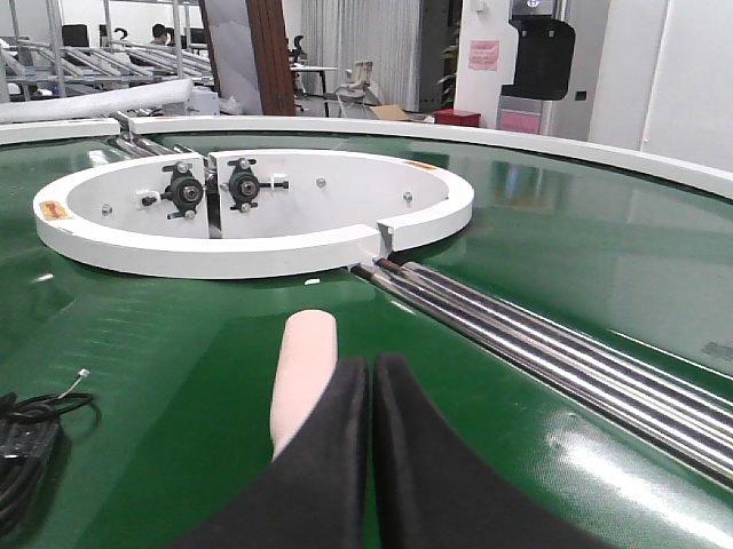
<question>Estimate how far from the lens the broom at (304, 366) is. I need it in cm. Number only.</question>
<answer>36.0</answer>
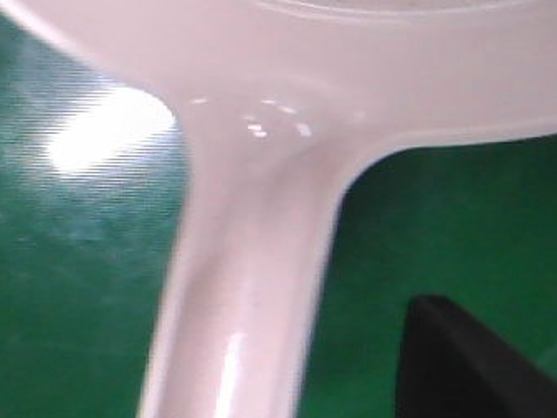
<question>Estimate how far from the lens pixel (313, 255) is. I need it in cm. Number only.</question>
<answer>15.5</answer>
